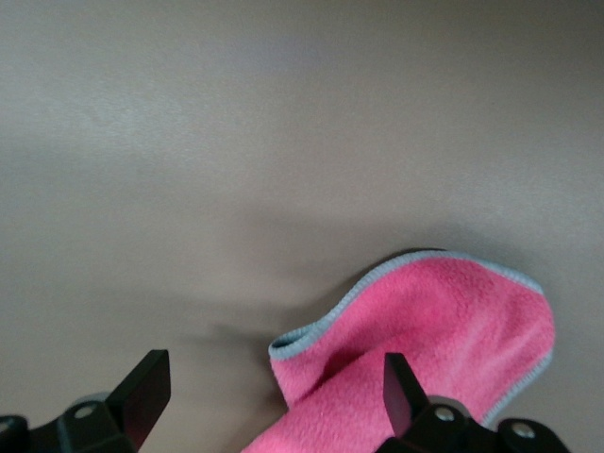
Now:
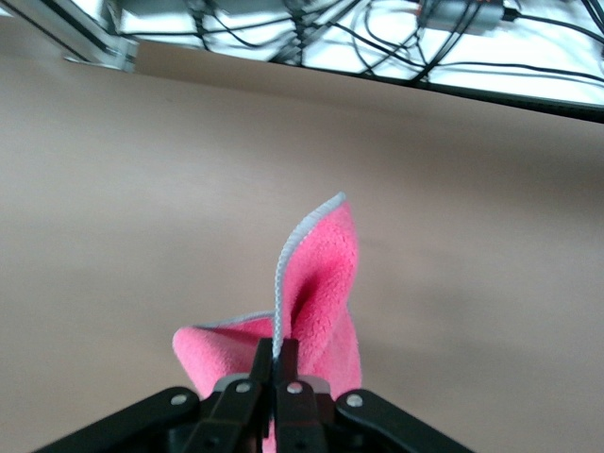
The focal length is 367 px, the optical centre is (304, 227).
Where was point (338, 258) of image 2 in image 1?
moved
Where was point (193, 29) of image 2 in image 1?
out of view
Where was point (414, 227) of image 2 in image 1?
[284, 108]
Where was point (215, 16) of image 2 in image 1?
out of view
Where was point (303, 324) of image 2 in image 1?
moved
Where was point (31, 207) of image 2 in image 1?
out of view
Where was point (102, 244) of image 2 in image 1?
out of view
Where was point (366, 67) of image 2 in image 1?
out of view
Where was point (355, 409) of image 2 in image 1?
on the gripper
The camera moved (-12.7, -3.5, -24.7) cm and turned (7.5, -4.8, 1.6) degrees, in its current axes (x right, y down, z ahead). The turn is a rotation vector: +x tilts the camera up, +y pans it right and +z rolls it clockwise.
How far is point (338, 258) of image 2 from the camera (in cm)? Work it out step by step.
In image 1: it moved, so can't triangulate
Estimated depth ≈ 16.1 cm
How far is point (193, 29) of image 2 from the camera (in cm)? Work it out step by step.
In image 1: out of view, so can't triangulate
Estimated depth ≈ 45.6 cm
